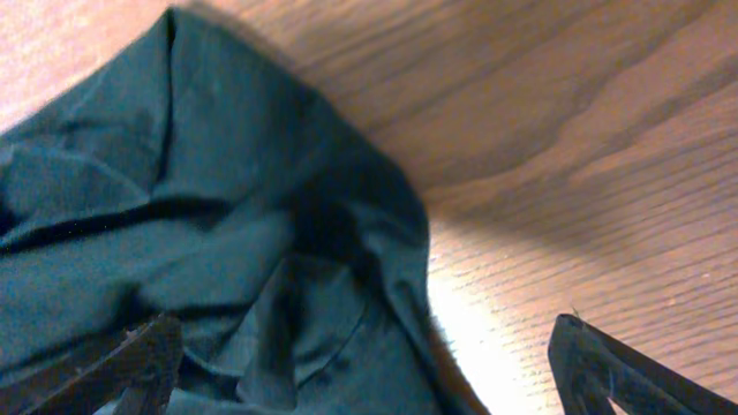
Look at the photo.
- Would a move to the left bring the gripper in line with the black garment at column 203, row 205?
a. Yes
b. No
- a.
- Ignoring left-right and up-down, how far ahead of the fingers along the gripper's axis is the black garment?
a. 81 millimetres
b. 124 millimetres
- a.
